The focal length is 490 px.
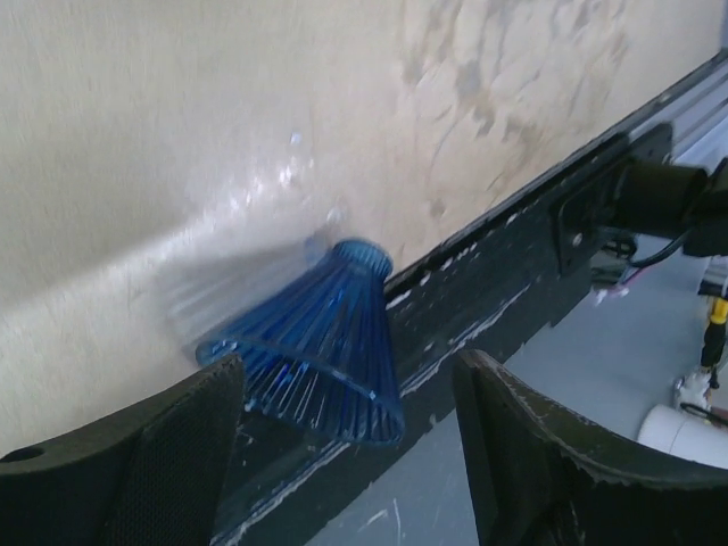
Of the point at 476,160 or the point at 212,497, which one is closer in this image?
the point at 212,497

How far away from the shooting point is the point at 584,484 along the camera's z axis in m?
0.06

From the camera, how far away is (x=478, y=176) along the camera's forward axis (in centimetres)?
31.5

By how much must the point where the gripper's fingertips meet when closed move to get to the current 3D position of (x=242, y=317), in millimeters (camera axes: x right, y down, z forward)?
(-54, -5, 82)

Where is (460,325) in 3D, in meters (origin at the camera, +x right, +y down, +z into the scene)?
(0.067, 0.037, 0.337)

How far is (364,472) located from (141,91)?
0.25 meters

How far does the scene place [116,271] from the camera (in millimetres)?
194

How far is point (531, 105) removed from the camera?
1.086 ft

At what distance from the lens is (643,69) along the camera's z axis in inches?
16.41

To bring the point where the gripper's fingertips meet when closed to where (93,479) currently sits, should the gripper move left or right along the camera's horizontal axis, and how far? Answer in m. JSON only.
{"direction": "left", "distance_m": 0.034}

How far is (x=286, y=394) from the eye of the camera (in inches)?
9.61

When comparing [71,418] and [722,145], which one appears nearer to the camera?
[71,418]

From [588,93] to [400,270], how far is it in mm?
220

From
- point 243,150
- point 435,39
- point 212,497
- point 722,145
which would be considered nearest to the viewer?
point 212,497

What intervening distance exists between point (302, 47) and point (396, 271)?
0.434 ft

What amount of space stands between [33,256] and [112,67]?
7.2cm

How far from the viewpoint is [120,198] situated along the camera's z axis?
0.19 m

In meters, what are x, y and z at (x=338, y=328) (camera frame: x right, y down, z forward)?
(-0.011, 0.023, 0.206)

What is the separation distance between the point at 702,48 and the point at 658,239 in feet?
0.74

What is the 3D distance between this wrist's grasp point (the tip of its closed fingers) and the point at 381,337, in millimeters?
68

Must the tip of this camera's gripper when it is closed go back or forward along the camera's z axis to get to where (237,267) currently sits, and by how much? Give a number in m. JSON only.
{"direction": "forward", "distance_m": 0.078}

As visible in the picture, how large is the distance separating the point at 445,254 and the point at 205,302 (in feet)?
0.52

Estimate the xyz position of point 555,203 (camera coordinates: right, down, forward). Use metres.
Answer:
(0.149, -0.054, 0.374)

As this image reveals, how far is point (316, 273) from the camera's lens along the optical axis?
0.24m

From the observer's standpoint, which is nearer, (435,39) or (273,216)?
(273,216)

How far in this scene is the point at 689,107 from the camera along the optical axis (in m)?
0.49

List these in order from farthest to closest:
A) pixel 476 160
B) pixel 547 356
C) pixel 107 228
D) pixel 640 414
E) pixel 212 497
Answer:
pixel 640 414 > pixel 547 356 > pixel 476 160 > pixel 107 228 > pixel 212 497
